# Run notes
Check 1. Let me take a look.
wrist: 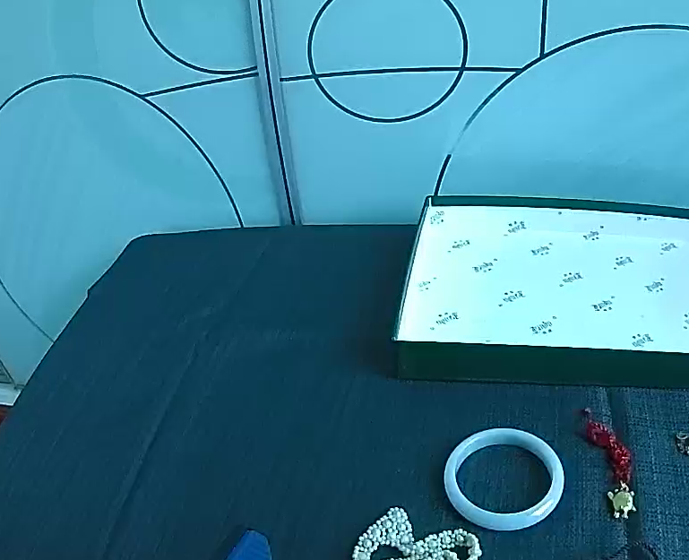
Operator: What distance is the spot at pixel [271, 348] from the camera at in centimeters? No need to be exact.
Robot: approximately 43 cm
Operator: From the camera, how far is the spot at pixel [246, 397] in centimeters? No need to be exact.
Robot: approximately 39 cm
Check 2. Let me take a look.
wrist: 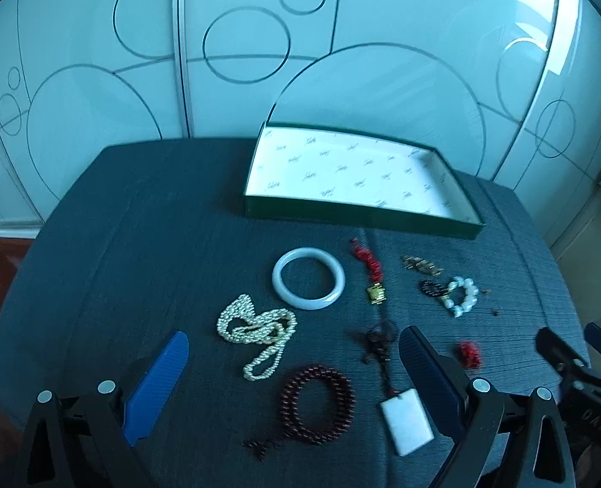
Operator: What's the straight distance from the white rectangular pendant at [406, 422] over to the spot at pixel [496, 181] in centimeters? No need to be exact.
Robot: approximately 63 cm
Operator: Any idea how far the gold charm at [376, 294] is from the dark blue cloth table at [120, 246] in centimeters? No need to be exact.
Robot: approximately 30 cm
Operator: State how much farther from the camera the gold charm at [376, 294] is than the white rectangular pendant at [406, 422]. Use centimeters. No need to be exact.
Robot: approximately 8 cm
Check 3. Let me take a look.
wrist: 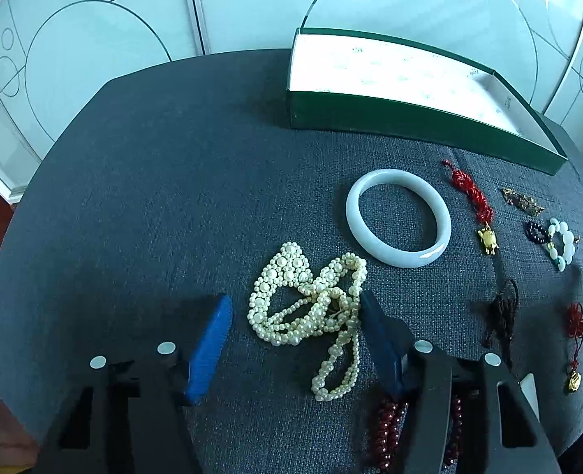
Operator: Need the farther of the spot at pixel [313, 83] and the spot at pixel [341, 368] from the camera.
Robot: the spot at pixel [313, 83]
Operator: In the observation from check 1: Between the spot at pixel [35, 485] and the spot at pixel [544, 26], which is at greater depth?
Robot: the spot at pixel [544, 26]
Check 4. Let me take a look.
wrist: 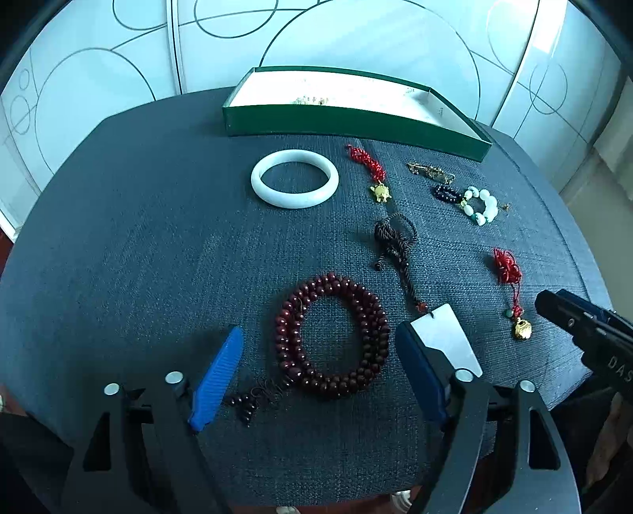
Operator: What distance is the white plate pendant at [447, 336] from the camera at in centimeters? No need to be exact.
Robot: approximately 13 cm
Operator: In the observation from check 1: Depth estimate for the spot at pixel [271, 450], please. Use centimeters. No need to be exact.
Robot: approximately 34 cm
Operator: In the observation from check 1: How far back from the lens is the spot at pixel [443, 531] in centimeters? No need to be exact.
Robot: approximately 27 cm
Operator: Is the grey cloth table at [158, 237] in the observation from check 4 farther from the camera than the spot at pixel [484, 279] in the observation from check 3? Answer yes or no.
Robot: yes
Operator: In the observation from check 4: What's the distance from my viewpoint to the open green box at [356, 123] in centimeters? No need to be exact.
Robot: approximately 22 cm
